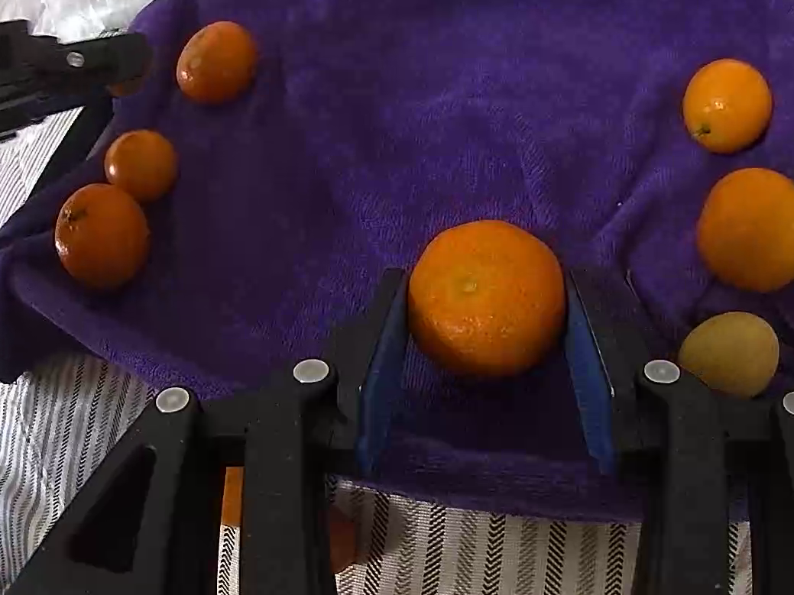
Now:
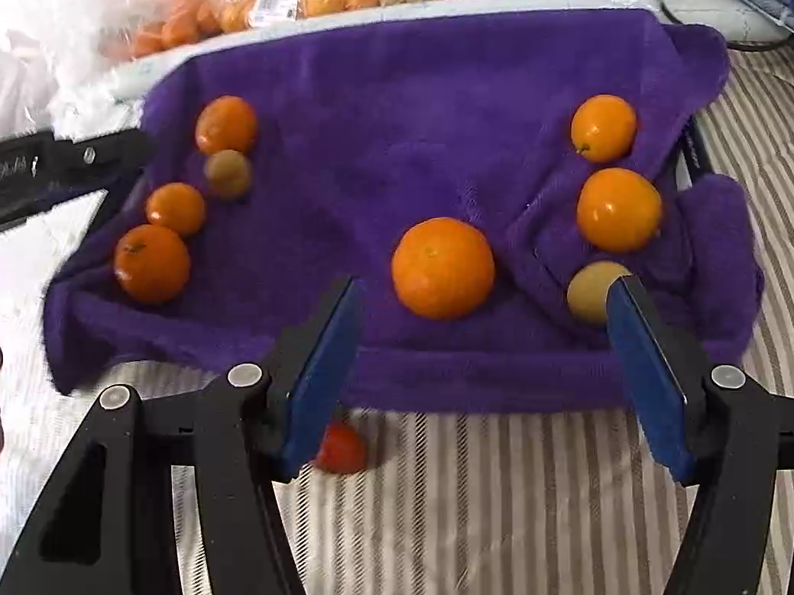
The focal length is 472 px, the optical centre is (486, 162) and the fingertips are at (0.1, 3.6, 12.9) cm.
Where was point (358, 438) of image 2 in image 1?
[348, 522]
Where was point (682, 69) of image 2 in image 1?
out of view
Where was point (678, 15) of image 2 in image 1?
out of view
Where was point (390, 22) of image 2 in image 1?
out of view
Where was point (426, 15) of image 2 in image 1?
out of view
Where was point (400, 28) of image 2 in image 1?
out of view
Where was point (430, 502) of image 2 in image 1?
out of view
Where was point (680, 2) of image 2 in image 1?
out of view
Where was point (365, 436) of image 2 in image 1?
[358, 520]
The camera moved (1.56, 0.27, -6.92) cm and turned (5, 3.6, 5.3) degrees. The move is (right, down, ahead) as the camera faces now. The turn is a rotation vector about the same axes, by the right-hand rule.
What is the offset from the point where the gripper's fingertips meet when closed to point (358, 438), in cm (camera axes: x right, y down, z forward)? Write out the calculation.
Match in image 1: (348, 522)
Lens distortion: too large to triangulate
Depth by eye ≈ 14.7 cm
Right of the camera ≈ -4.7 cm
Down from the camera ≈ 10.1 cm
From the fingertips = (right, down, depth) - fingertips = (-4.7, 10.1, 14.7) - (0.1, 3.6, 12.9) = (-4.8, 6.5, 1.8) cm
Would closing now pinch that exact spot? no
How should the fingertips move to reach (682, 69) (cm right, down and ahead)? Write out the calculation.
Match in image 1: out of view, so can't triangulate
Depth by eye ≈ 22.4 cm
Right of the camera ≈ 10.0 cm
Down from the camera ≈ -4.8 cm
From the fingertips = (right, down, depth) - fingertips = (10.0, -4.8, 22.4) - (0.1, 3.6, 12.9) = (9.9, -8.4, 9.5) cm
Would closing now pinch that exact spot? no
